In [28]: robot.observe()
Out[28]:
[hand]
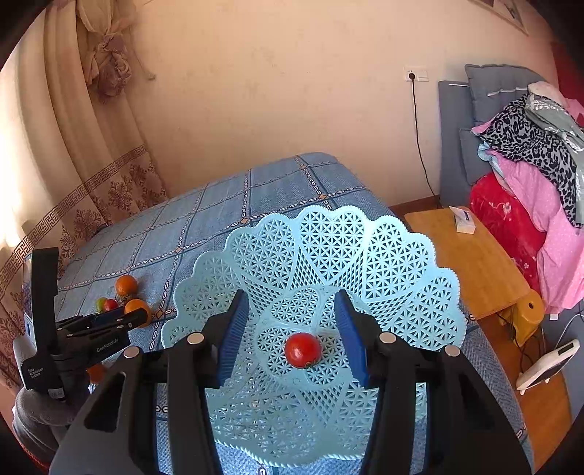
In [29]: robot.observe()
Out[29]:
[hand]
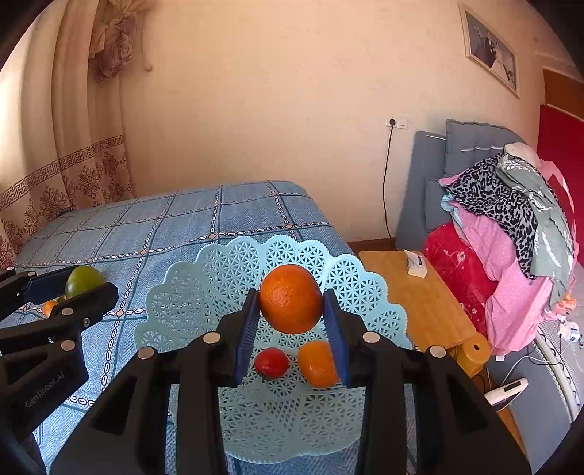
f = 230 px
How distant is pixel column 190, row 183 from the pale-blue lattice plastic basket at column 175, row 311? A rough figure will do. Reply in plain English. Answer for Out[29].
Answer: The 3D distance between the pale-blue lattice plastic basket at column 175, row 311 and pixel column 190, row 183 comes to 110 centimeters.
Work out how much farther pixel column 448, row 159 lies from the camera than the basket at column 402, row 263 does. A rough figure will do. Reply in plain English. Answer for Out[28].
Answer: The distance from the camera to pixel column 448, row 159 exceeds that to the basket at column 402, row 263 by 90 centimeters.
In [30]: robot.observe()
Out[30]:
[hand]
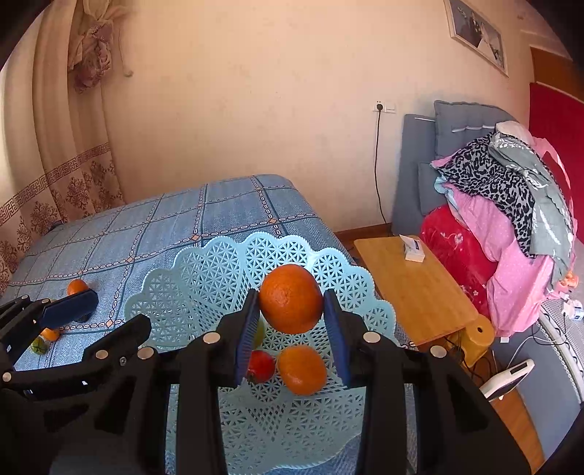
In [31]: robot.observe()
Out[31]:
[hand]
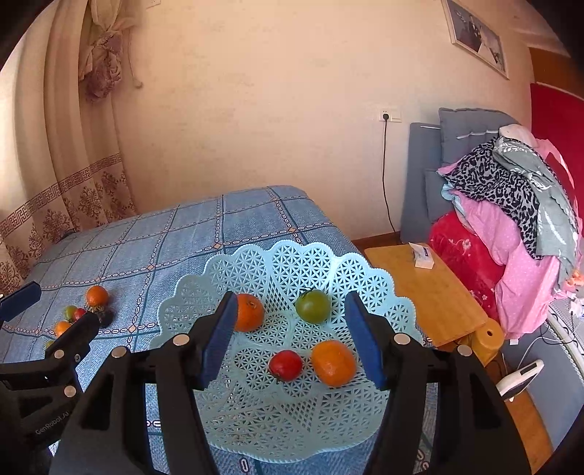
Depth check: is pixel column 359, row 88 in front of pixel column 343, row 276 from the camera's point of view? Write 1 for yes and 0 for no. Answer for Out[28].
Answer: 0
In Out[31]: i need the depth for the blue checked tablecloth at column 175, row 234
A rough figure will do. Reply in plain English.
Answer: The estimated depth of the blue checked tablecloth at column 175, row 234 from the camera is 41 centimeters.
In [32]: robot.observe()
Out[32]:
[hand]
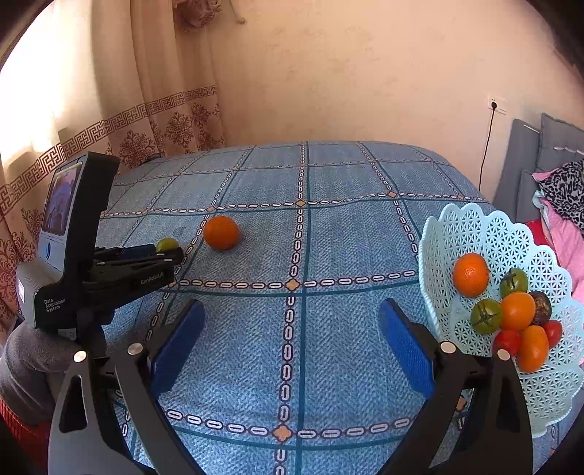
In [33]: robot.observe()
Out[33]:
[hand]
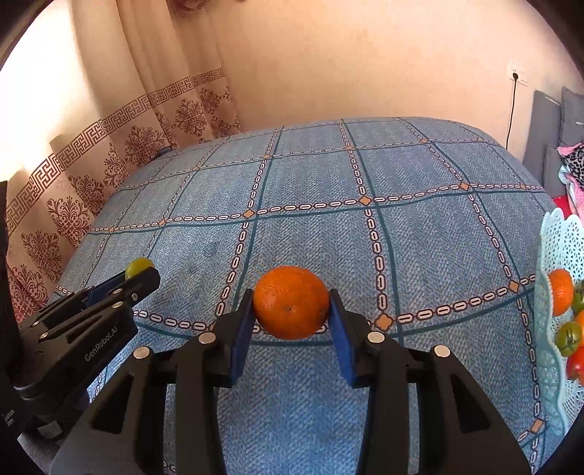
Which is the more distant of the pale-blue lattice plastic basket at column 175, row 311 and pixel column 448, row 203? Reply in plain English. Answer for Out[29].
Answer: Comparing how far the pale-blue lattice plastic basket at column 175, row 311 and pixel column 448, row 203 are from the camera, the farther is pixel column 448, row 203.
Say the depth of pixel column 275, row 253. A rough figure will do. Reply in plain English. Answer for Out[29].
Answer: The range from the camera to pixel column 275, row 253 is 25 centimeters.
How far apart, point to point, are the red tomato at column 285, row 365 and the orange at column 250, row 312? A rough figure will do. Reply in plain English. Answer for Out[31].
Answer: From the red tomato at column 285, row 365 to the orange at column 250, row 312 it is 6 centimeters.
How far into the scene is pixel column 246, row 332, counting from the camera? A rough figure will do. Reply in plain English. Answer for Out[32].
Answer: Measured from the camera, pixel column 246, row 332 is 17 centimeters away.
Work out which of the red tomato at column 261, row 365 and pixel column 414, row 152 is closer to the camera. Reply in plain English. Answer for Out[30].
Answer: Of the red tomato at column 261, row 365 and pixel column 414, row 152, the camera is closer to the red tomato at column 261, row 365.
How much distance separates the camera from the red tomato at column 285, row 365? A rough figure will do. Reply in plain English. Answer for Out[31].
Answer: The scene depth at the red tomato at column 285, row 365 is 16 centimeters.
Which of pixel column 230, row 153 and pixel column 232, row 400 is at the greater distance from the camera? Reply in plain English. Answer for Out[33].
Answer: Between pixel column 232, row 400 and pixel column 230, row 153, the one that lies farther from the camera is pixel column 230, row 153.
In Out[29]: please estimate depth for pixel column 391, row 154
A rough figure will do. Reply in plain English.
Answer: The depth of pixel column 391, row 154 is 122 centimeters.
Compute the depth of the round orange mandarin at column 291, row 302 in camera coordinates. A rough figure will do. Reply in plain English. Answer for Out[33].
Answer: The z-distance from the camera to the round orange mandarin at column 291, row 302 is 10 centimeters.
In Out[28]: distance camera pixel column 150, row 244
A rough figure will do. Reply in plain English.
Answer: The range from the camera to pixel column 150, row 244 is 39 centimeters.
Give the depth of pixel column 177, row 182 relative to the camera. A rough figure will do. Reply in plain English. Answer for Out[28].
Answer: Pixel column 177, row 182 appears at a camera distance of 115 centimeters.
